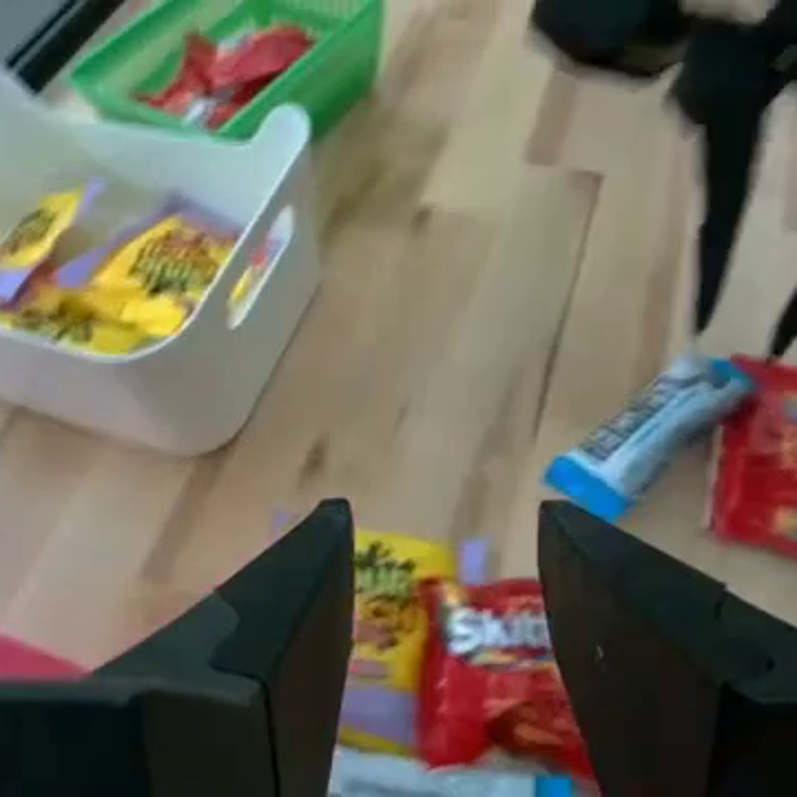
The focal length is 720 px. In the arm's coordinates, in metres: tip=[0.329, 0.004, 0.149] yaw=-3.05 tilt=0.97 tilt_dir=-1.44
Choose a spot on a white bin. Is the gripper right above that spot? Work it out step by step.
White bin: pixel (1, 333)
Spot straight below the gripper: (446, 721)
Offset right in the image ≈ -0.144 m
Offset up in the image ≈ 0.112 m
Image right, in the arm's axes = (cos(yaw), sin(yaw)) = (cos(-3.05), sin(-3.05)) = (-0.996, -0.091)
Image up, in the arm's axes = (-sin(yaw), cos(yaw)) = (0.091, -0.996)
Move = offset right × image right + offset up × image up = -0.144 × (-0.996, -0.091) + 0.112 × (0.091, -0.996) = (0.154, -0.098) m
Goal = tip + move = (0.329, 0.004) + (0.154, -0.098) = (0.483, -0.094) m
Distance to move = √(0.154² + (-0.098)²) = 0.183 m
Lined up (within 0.02 m)? 0.183 ≥ 0.02, so no
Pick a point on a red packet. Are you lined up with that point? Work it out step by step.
Red packet: pixel (499, 663)
Spot straight below the gripper: (446, 721)
Offset right in the image ≈ 0.018 m
Offset up in the image ≈ 0.017 m
Image right, in the arm's axes = (cos(yaw), sin(yaw)) = (cos(-3.05), sin(-3.05)) = (-0.996, -0.091)
Image up, in the arm's axes = (-sin(yaw), cos(yaw)) = (0.091, -0.996)
Move = offset right × image right + offset up × image up = 0.018 × (-0.996, -0.091) + 0.017 × (0.091, -0.996) = (-0.016, -0.019) m
Goal = tip + move = (0.329, 0.004) + (-0.016, -0.019) = (0.313, -0.015) m
Distance to move = √((-0.016)² + (-0.019)²) = 0.025 m
Lined up (within 0.02 m)? 0.025 ≥ 0.02, so no
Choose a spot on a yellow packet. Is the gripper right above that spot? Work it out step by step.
Yellow packet: pixel (388, 596)
Spot straight below the gripper: (446, 721)
Offset right in the image ≈ -0.017 m
Offset up in the image ≈ 0.042 m
Image right, in the arm's axes = (cos(yaw), sin(yaw)) = (cos(-3.05), sin(-3.05)) = (-0.996, -0.091)
Image up, in the arm's axes = (-sin(yaw), cos(yaw)) = (0.091, -0.996)
Move = offset right × image right + offset up × image up = -0.017 × (-0.996, -0.091) + 0.042 × (0.091, -0.996) = (0.021, -0.040) m
Goal = tip + move = (0.329, 0.004) + (0.021, -0.040) = (0.350, -0.036) m
Distance to move = √(0.021² + (-0.040)²) = 0.045 m
Lined up (within 0.02 m)? 0.045 ≥ 0.02, so no
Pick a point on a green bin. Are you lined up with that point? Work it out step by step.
Green bin: pixel (311, 65)
Spot straight below the gripper: (446, 721)
Offset right in the image ≈ -0.053 m
Offset up in the image ≈ 0.305 m
Image right, in the arm's axes = (cos(yaw), sin(yaw)) = (cos(-3.05), sin(-3.05)) = (-0.996, -0.091)
Image up, in the arm's axes = (-sin(yaw), cos(yaw)) = (0.091, -0.996)
Move = offset right × image right + offset up × image up = -0.053 × (-0.996, -0.091) + 0.305 × (0.091, -0.996) = (0.081, -0.299) m
Goal = tip + move = (0.329, 0.004) + (0.081, -0.299) = (0.410, -0.295) m
Distance to move = √(0.081² + (-0.299)²) = 0.310 m
Lined up (within 0.02 m)? 0.310 ≥ 0.02, so no
